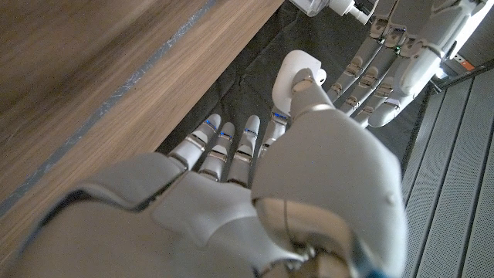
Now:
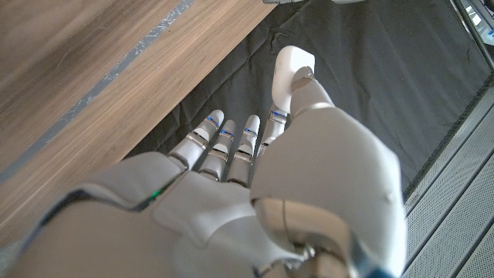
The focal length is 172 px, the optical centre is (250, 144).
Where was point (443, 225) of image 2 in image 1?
[433, 228]
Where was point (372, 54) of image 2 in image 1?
[330, 82]
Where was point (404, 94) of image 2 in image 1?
hidden
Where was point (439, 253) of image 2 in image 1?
[438, 258]
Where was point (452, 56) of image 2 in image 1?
hidden
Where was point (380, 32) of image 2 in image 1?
[332, 64]
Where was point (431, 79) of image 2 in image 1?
hidden
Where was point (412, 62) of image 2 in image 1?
hidden
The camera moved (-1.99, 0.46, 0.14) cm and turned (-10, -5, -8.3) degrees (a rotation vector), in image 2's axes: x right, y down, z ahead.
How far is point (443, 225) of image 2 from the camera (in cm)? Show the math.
Same point in image 1: (433, 228)
Lens distortion: small, but non-square pixels can throw off triangulation
Depth by eye ≈ 123.3 cm
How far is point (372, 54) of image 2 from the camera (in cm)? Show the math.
Same point in image 1: (330, 82)
Lens distortion: small, but non-square pixels can throw off triangulation
Depth by eye ≈ 67.7 cm
